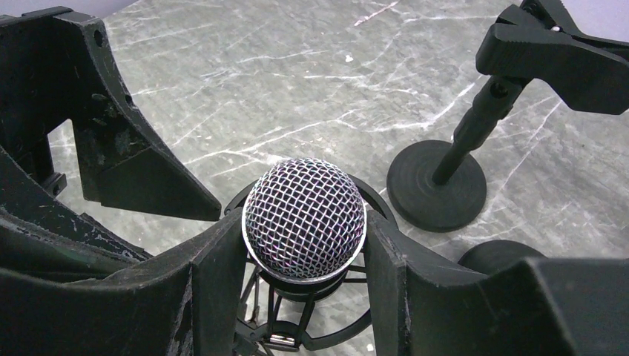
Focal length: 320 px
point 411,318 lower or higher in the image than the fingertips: lower
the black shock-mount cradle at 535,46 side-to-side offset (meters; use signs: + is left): -0.117
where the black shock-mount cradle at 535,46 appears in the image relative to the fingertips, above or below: above
